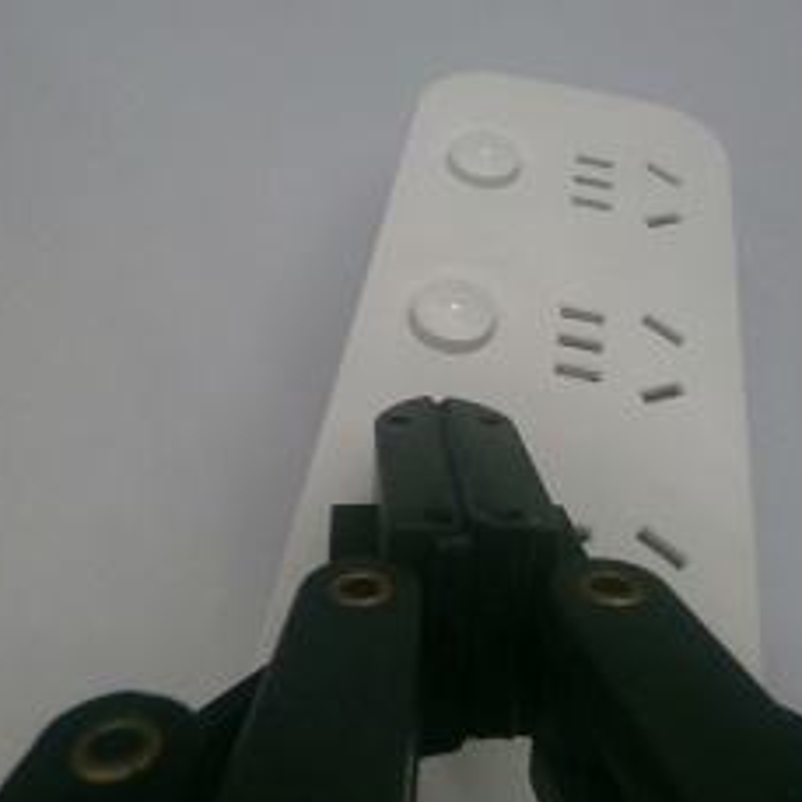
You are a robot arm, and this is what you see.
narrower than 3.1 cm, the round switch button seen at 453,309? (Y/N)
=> Y
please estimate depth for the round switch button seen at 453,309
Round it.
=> 13 cm
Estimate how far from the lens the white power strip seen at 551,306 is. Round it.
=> 14 cm
